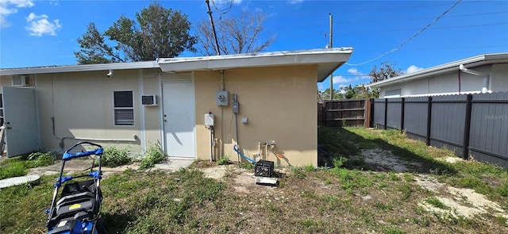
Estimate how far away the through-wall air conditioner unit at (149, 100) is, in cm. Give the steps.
Edges: (141, 100), (157, 100)
Physical span: about 37.3 cm
Span in pixels = 157 - 141 = 16 px
Focal length: about 210 px
Distance from the camera = focal length * physical span / span in pixels = 210 * 37.3 / 16 = 489.6 cm
